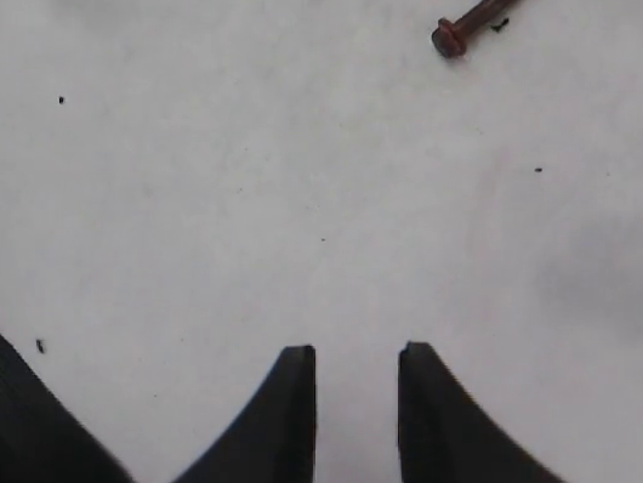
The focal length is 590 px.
Question: What's the camera's distance to the bolt near x=498, y=1? In centimetres, please. Roughly is fine. Reply in plain English.
Answer: The estimated depth of the bolt near x=498, y=1 from the camera is 28 cm.

Question: camera to point x=291, y=386 distance pls
In centimetres, please. Roughly is fine. Reply in plain English.
Answer: Point x=291, y=386 appears at a camera distance of 10 cm.

Question: What's the as-the-crow-flies distance from point x=291, y=386 to the bolt near x=498, y=1? In centimetres, please. Roughly is fine. Reply in plain English.
Answer: Measured point to point, point x=291, y=386 and the bolt near x=498, y=1 are 25 cm apart.

